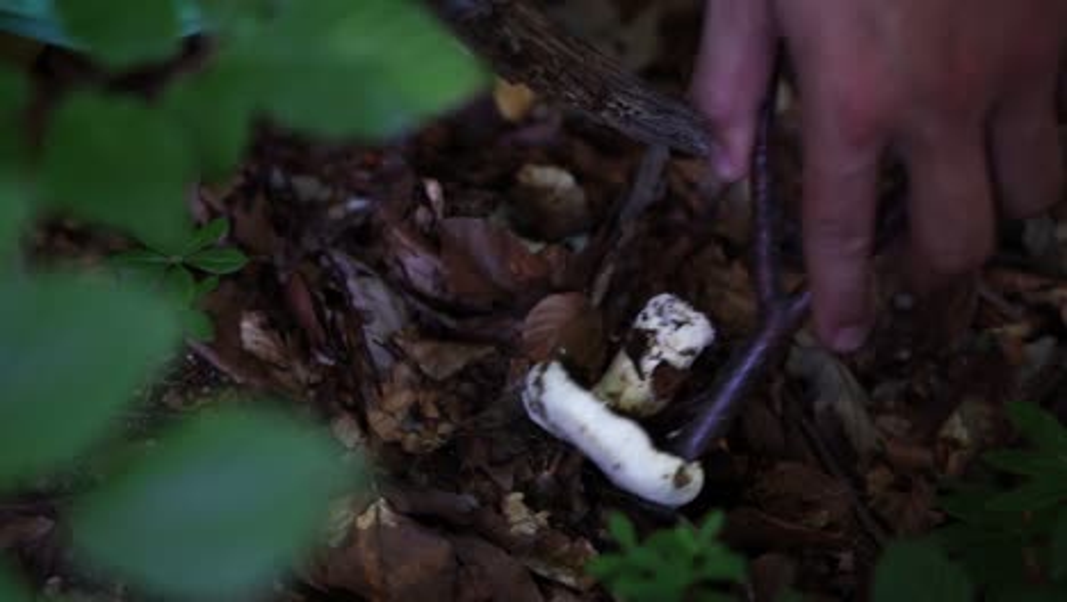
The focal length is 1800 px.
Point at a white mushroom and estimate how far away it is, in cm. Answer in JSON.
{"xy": [609, 438], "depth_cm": 46.5}
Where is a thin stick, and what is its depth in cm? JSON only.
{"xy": [764, 213], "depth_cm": 48.8}
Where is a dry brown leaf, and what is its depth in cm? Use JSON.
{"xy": [835, 393], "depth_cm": 56.6}
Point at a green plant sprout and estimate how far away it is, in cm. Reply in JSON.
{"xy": [185, 272], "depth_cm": 49.2}
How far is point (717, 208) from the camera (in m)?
0.604
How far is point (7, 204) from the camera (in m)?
0.299
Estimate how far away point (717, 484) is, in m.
0.516
